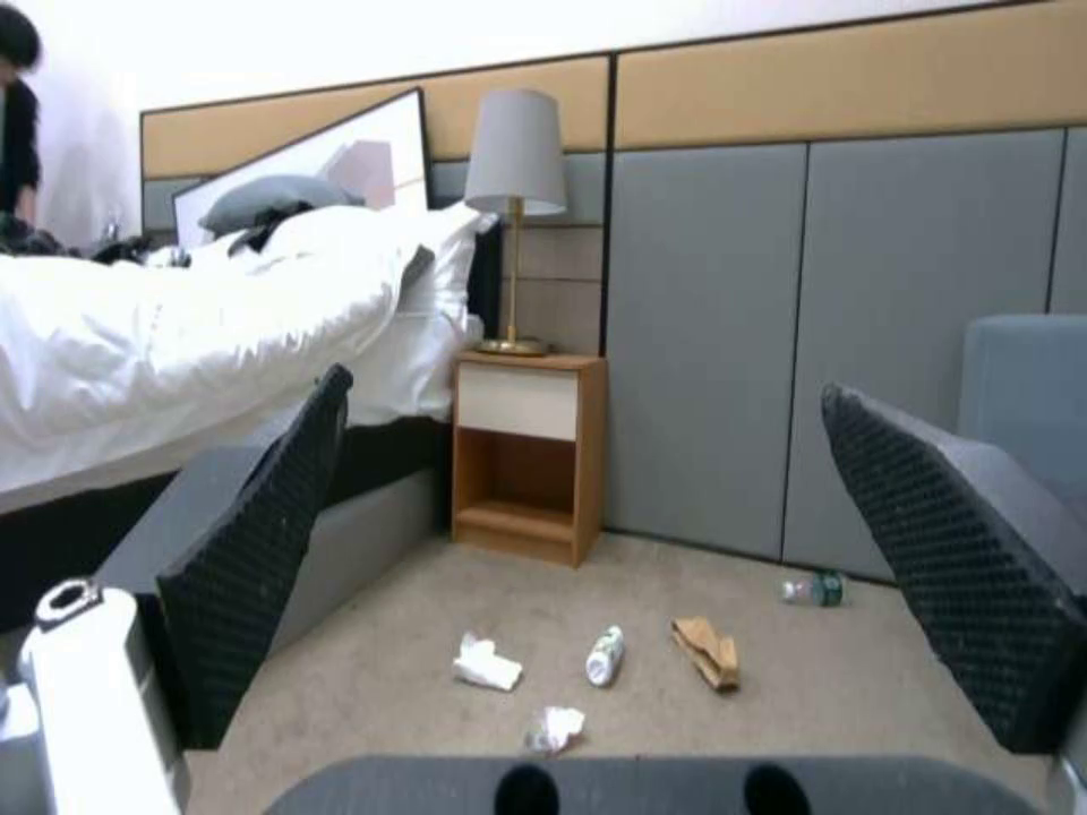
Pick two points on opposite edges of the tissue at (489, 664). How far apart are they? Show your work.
Actual size: about 13.0 cm
Edges: (457, 653), (521, 676)
Apparent size = sqrt((521 - 457)^2 + (676 - 653)^2) = 68 px
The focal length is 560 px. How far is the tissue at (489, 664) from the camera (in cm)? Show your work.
Distance = focal length * actual size / apparent size = 560 * 13.0 / 68 = 107.1 cm
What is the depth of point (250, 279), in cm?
103.2
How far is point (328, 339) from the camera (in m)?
1.06
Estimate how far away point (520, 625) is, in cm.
120.2
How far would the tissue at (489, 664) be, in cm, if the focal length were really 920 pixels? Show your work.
Distance = focal length * actual size / apparent size = 920 * 13.0 / 68 = 175.9 cm
